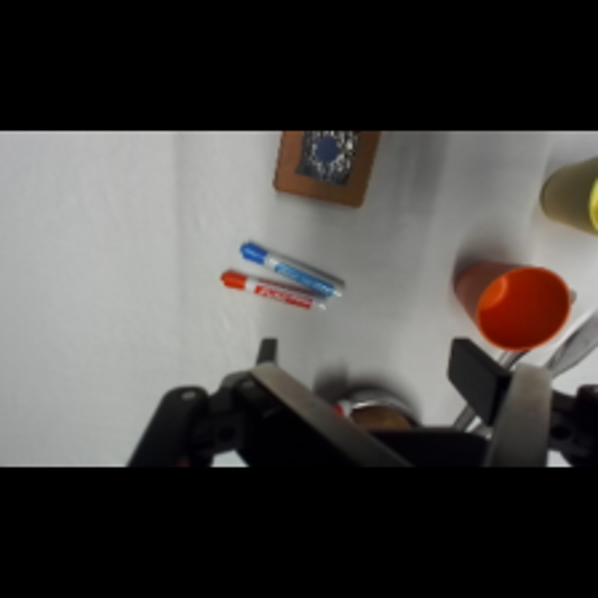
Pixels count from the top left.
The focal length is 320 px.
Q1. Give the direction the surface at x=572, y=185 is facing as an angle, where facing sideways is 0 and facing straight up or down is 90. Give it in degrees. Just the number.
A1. 9

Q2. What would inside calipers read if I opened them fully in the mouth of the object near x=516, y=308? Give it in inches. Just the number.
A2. 3.0

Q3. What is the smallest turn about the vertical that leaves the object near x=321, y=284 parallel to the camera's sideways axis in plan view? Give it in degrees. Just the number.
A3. 26

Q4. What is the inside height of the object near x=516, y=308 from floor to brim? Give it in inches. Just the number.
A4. 2.9

